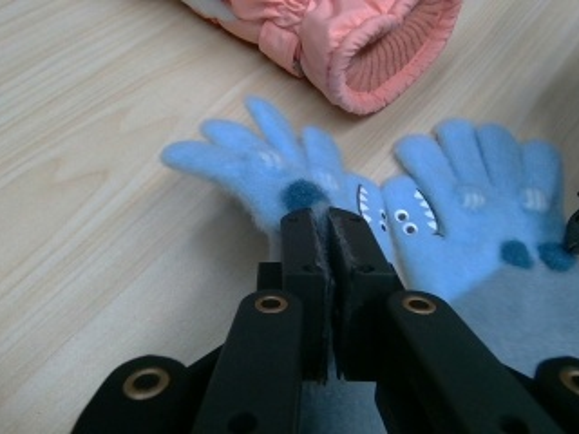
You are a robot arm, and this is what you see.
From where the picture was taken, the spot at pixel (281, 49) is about 18.1 cm away.
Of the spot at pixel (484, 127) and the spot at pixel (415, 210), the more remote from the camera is the spot at pixel (484, 127).
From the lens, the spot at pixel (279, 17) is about 17.6 cm away.
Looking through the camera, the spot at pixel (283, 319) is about 6.7 cm away.
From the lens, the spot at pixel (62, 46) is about 20.5 cm away.
